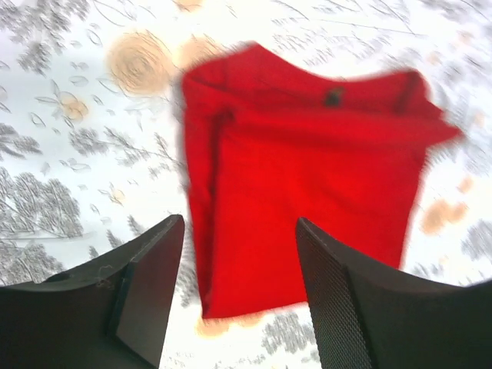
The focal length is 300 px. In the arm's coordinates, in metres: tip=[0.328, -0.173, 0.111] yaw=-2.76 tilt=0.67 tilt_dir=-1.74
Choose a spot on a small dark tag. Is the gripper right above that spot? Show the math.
Small dark tag: pixel (334, 98)
Going straight down, the gripper lands at: (194, 176)
Error right in the image ≈ 0.124 m
Error up in the image ≈ 0.056 m
Image right, in the arm's axes = (cos(yaw), sin(yaw)) = (cos(-2.76), sin(-2.76)) = (-0.928, -0.372)
Image up, in the arm's axes = (-sin(yaw), cos(yaw)) = (0.372, -0.928)
Move = error right × image right + error up × image up = 0.124 × (-0.928, -0.372) + 0.056 × (0.372, -0.928) = (-0.094, -0.098) m
Goal = tip + move = (0.328, -0.173) + (-0.094, -0.098) = (0.234, -0.271) m
Distance to move = √((-0.094)² + (-0.098)²) = 0.136 m
Lined up (within 0.02 m)? 0.136 ≥ 0.02, so no
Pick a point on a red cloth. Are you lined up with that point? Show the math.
Red cloth: pixel (275, 157)
Going straight down, the gripper lands at: (194, 176)
Error right in the image ≈ 0.063 m
Error up in the image ≈ 0.011 m
Image right, in the arm's axes = (cos(yaw), sin(yaw)) = (cos(-2.76), sin(-2.76)) = (-0.928, -0.372)
Image up, in the arm's axes = (-sin(yaw), cos(yaw)) = (0.372, -0.928)
Move = error right × image right + error up × image up = 0.063 × (-0.928, -0.372) + 0.011 × (0.372, -0.928) = (-0.054, -0.034) m
Goal = tip + move = (0.328, -0.173) + (-0.054, -0.034) = (0.274, -0.207) m
Distance to move = √((-0.054)² + (-0.034)²) = 0.064 m
Lined up (within 0.02 m)? 0.064 ≥ 0.02, so no
